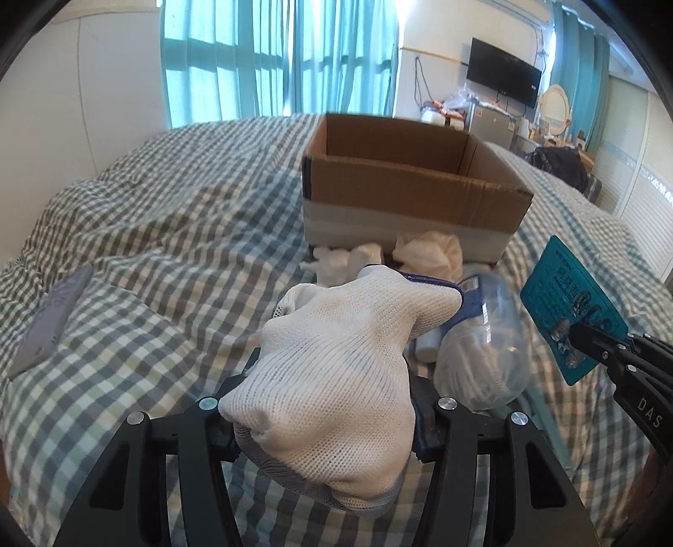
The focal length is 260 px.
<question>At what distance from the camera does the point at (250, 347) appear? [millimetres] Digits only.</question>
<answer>182</answer>
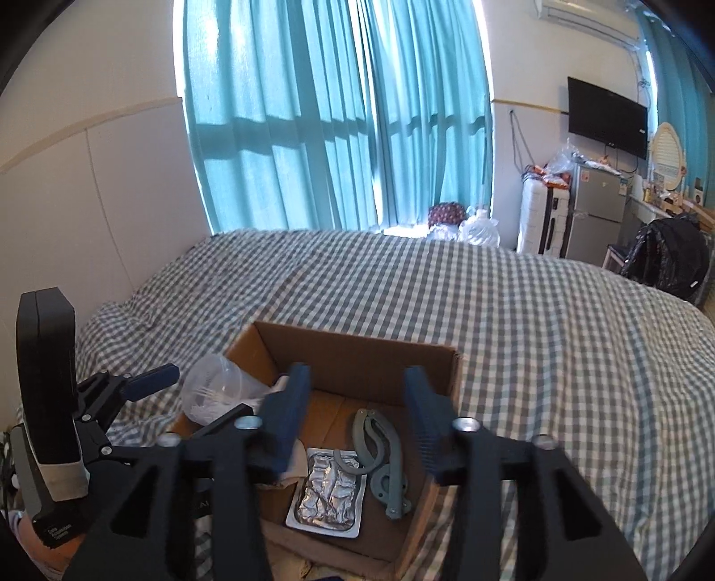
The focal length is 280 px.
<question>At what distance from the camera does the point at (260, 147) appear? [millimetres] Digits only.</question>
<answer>982</answer>
